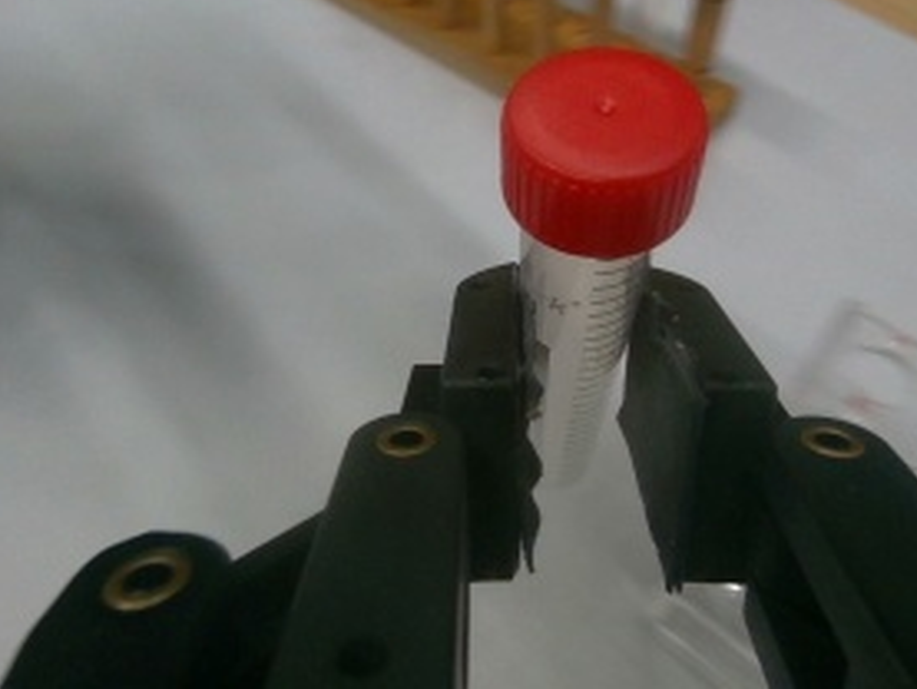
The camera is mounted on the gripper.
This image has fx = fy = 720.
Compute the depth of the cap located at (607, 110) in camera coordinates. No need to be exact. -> Roughly 2 inches
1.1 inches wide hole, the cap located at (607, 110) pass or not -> Yep
